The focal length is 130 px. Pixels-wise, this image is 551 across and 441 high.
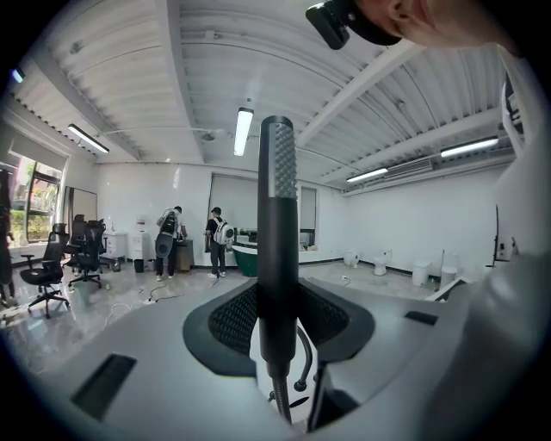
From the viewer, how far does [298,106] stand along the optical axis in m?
1.48

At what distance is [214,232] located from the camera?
2716mm

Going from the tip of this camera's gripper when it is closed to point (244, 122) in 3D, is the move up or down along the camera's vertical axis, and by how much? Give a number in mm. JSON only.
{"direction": "up", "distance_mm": 1289}

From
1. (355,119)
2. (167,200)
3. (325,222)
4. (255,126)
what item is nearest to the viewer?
(355,119)

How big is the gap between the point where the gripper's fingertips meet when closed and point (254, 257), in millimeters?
2869

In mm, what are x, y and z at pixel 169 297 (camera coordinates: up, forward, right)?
(-1269, 1503, -1669)

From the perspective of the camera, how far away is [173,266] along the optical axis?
87.81 inches

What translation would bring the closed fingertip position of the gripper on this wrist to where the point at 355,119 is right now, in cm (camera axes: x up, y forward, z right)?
(156.7, 142.0, 123.6)

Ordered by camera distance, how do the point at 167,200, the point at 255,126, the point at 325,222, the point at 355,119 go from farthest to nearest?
1. the point at 325,222
2. the point at 167,200
3. the point at 255,126
4. the point at 355,119

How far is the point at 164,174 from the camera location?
2689mm

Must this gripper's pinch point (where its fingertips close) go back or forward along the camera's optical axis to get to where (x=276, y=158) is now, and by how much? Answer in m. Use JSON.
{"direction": "back", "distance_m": 0.019}

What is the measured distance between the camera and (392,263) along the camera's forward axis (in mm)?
2966

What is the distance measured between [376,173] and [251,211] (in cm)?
343.0

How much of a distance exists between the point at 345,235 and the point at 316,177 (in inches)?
101.24

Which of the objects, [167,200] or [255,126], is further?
[167,200]

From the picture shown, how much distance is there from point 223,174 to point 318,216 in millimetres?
3281

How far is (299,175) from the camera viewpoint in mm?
3936

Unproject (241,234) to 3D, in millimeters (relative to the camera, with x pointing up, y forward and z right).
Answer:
(-505, 3620, -969)

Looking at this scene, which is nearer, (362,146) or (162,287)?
(162,287)

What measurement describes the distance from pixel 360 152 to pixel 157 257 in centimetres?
476.5

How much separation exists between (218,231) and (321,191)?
11.785ft

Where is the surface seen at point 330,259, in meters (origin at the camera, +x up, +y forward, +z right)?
(-1.569, 4.433, 2.009)

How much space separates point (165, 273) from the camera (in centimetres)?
227.1

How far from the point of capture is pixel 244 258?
2789 mm

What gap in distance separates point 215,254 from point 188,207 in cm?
142.6

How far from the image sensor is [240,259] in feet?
9.25

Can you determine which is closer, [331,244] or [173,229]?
[173,229]
